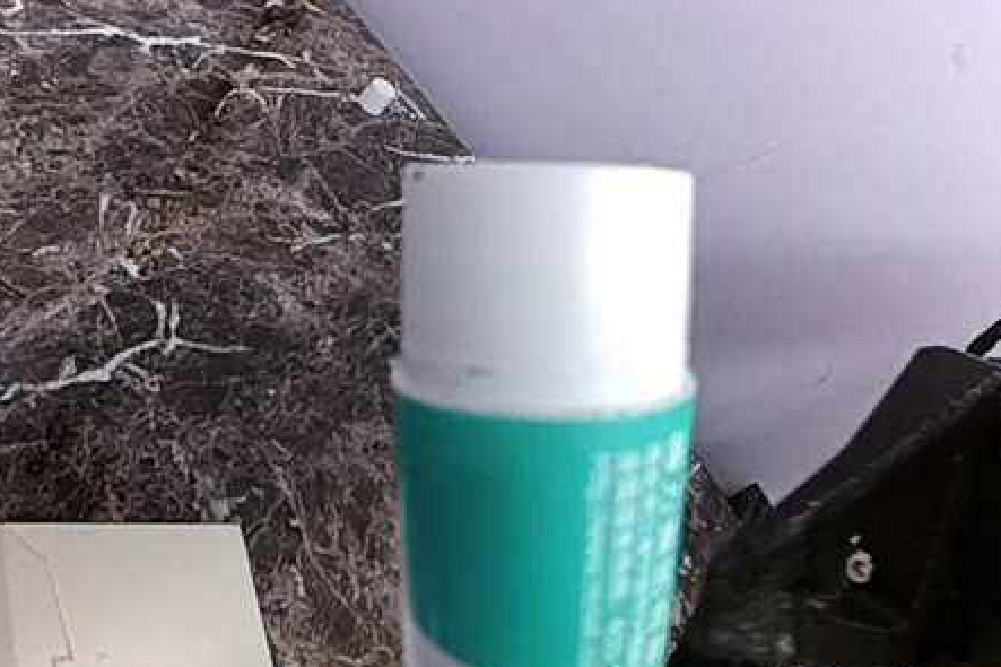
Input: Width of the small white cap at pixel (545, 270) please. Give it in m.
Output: Around 0.020 metres, I'd say.
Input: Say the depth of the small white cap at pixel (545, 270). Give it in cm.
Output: Somewhere near 4.8 centimetres.
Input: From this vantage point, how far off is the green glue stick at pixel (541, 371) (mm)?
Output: Around 49 millimetres.
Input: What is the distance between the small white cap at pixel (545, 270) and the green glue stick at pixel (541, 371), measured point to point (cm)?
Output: That's roughly 0.6 centimetres.
